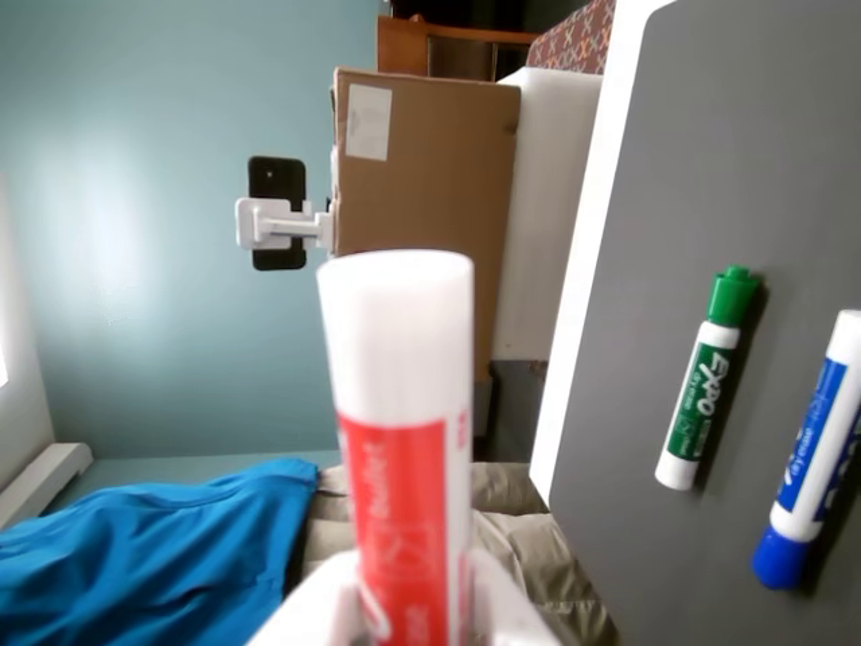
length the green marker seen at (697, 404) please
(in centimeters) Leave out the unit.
11.8
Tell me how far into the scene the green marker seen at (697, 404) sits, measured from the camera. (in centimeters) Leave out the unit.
23.1
